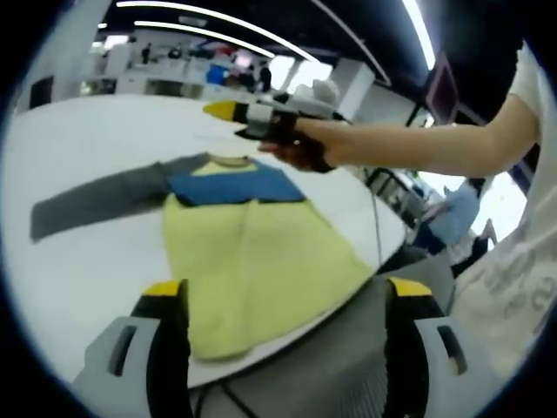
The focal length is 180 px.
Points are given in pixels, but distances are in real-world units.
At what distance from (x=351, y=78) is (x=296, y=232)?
4.638 m

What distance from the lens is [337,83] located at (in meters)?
3.784

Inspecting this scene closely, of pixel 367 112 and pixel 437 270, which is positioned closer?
pixel 437 270

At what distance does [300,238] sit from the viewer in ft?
1.147

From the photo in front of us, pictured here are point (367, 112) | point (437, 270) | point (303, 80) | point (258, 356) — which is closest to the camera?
point (258, 356)

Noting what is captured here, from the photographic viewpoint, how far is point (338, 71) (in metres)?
3.690

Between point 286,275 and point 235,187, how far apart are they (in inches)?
8.38

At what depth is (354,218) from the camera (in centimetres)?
52.5

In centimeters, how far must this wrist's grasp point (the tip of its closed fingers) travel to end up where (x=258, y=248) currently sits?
16.7

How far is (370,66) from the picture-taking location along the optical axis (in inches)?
133.31

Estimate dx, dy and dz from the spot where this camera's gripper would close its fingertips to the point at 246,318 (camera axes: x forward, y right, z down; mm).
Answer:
(61, -44, 86)

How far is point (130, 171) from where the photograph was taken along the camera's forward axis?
0.267 m

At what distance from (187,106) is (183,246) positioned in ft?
2.659

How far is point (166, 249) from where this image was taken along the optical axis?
207mm

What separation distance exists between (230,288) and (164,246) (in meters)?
0.107

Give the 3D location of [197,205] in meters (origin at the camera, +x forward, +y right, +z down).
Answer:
(0.294, -0.151, 0.005)

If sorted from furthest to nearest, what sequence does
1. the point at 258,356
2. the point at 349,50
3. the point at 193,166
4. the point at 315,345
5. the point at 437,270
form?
the point at 349,50 → the point at 193,166 → the point at 437,270 → the point at 315,345 → the point at 258,356

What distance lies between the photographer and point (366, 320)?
0.244 meters

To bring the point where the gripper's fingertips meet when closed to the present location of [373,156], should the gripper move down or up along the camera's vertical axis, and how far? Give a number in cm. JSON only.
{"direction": "up", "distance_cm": 11.2}

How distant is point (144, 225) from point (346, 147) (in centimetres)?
31.1

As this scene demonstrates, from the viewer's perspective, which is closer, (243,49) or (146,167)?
(146,167)

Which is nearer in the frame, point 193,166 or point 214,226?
point 214,226

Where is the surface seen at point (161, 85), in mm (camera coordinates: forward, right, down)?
(2127, -2114, -1988)

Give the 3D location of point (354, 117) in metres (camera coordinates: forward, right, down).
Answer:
(4.863, 2.060, -2.574)

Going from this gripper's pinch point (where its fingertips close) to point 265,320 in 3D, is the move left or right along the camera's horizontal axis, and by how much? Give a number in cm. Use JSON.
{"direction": "left", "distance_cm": 2.2}

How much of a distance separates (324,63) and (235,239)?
715.8 cm

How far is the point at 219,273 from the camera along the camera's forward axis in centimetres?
21.9
